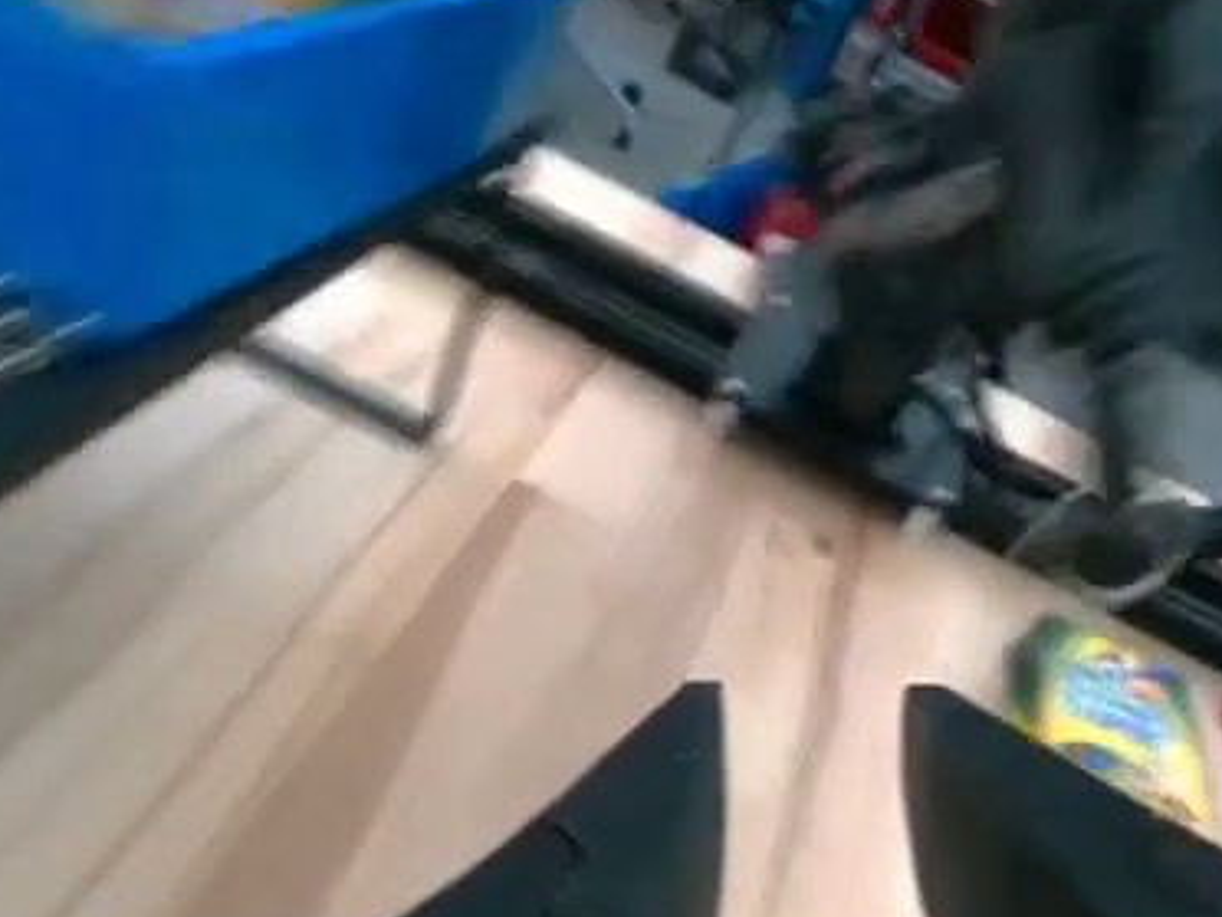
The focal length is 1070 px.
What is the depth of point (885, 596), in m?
0.46
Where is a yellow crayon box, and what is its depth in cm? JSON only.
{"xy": [1095, 695], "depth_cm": 42.8}
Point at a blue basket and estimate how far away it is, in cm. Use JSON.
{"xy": [110, 165], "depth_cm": 15.5}
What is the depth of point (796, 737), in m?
0.38
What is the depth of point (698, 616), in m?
0.40
